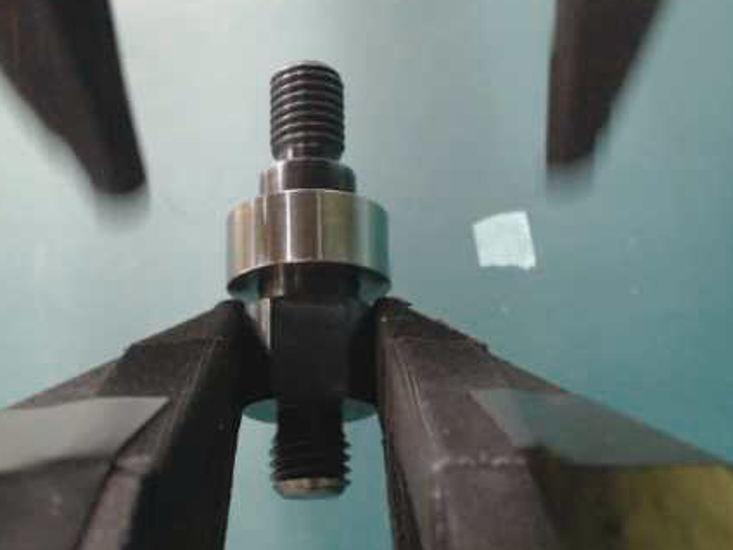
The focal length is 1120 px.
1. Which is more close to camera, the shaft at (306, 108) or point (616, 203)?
shaft at (306, 108)
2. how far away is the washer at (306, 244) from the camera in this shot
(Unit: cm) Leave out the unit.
15.3
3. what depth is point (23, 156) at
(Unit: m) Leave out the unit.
0.221
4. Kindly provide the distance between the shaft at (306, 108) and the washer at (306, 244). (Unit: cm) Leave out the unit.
2.2
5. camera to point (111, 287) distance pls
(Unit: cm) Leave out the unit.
20.9
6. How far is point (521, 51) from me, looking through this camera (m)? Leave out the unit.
0.212
